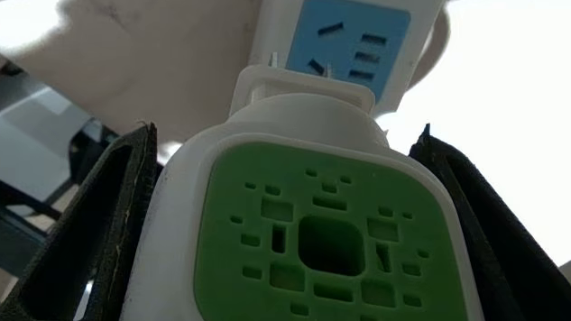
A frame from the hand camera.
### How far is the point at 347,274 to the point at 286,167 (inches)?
Looks like 0.8 inches.

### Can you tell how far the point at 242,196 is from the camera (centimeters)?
About 8.8 centimeters from the camera.

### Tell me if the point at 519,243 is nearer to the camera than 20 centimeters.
Yes

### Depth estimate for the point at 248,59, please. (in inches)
Maybe 8.5 inches.

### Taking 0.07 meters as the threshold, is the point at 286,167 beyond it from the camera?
Yes

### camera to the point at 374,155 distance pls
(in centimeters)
I'd estimate 10.1 centimeters.

